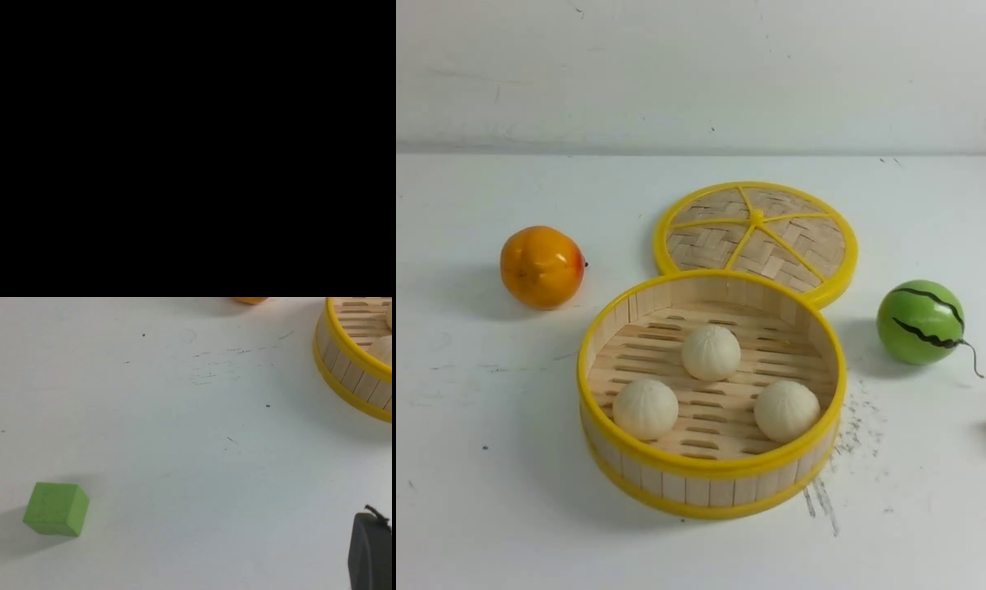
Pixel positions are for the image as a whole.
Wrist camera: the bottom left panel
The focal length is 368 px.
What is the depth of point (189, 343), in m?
0.44
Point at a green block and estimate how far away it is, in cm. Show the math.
Position in the image: (57, 508)
Opposite edges: (53, 535), (58, 483)
Size in pixels = sqrt((58 - 53)^2 + (535 - 483)^2) = 52 px
Real size ≈ 4.3 cm
Distance from the camera = focal length * real size / size in pixels = 368 * 4.3 / 52 = 30.4 cm
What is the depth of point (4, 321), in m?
0.44
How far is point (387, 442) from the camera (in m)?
0.39
